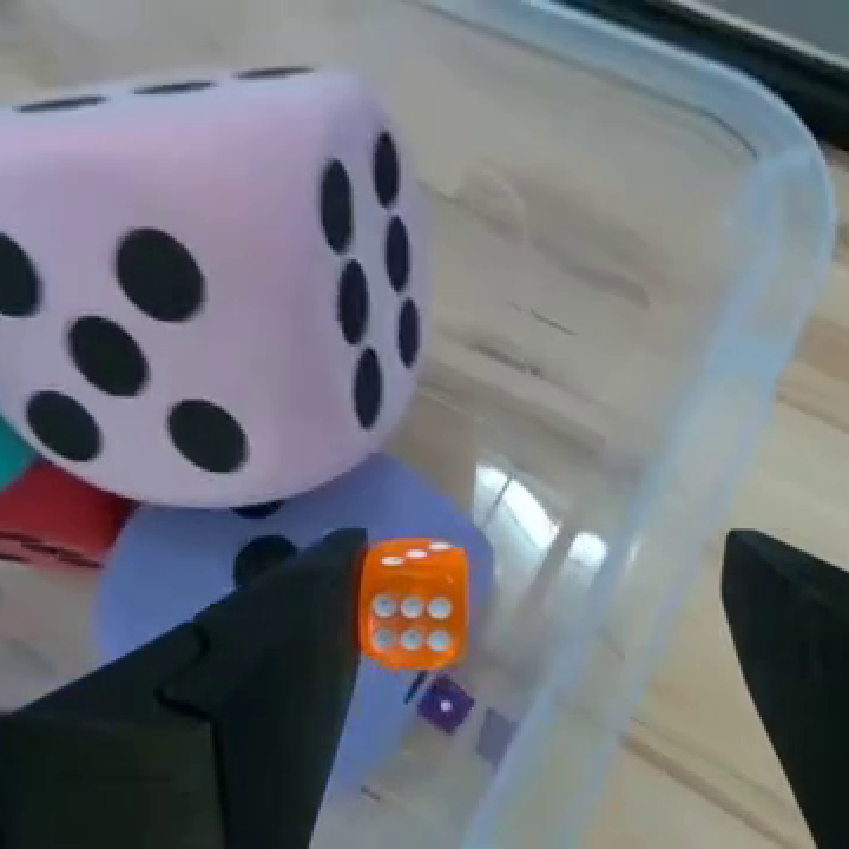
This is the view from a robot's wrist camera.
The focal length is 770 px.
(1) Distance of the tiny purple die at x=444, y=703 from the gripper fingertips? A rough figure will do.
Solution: ~158 millimeters
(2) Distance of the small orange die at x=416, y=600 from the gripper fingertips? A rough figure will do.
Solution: ~21 millimeters
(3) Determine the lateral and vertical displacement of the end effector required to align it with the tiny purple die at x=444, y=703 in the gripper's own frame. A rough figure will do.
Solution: left by 21 millimeters / down by 116 millimeters
